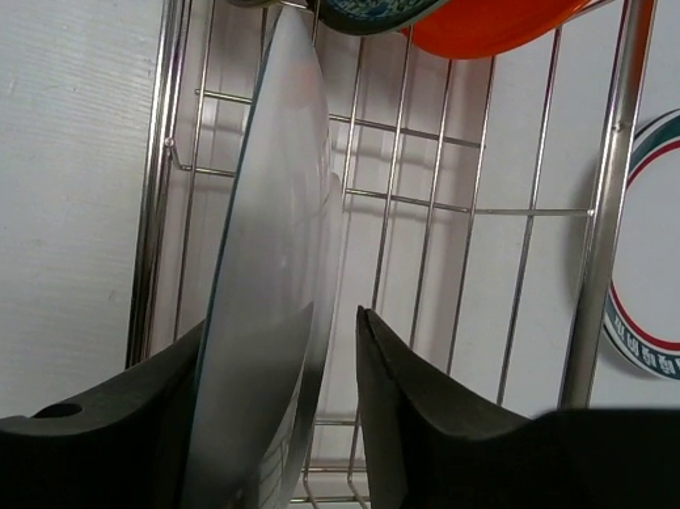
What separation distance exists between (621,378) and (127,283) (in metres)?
0.367

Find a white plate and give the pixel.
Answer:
[273,204]

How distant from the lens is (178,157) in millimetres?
268

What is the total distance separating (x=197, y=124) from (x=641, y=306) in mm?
335

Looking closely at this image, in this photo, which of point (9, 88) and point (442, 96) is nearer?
point (9, 88)

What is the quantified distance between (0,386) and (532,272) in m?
0.343

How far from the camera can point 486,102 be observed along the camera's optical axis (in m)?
0.343

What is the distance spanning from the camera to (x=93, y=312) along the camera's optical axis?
0.282m

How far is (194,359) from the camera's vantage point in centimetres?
10.2

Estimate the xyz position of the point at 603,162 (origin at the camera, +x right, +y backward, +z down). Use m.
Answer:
(0.105, -0.209, -0.037)

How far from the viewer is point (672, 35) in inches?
15.38

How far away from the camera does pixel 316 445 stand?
0.329 meters

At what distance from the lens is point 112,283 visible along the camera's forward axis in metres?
0.284

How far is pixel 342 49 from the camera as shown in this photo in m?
0.306

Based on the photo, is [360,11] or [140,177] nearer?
[360,11]

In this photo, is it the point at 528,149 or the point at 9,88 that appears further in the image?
the point at 528,149

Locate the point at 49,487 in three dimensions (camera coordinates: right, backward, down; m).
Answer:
(-0.028, -0.048, 0.023)
